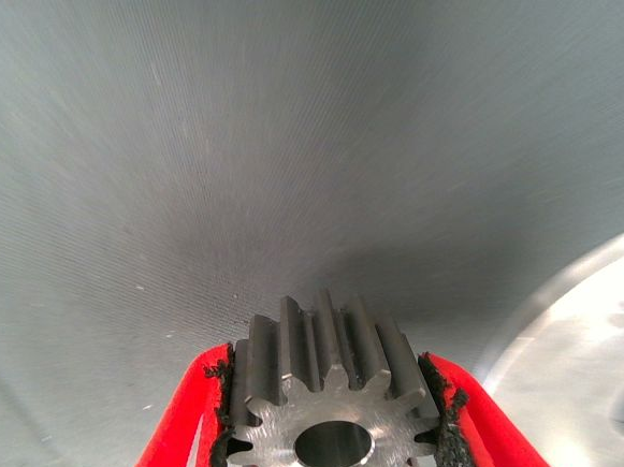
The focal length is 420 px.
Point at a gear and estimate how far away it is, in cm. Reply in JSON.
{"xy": [331, 403], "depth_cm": 7.4}
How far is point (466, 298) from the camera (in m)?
0.12
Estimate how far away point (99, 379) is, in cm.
13.2
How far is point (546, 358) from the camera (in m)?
0.12
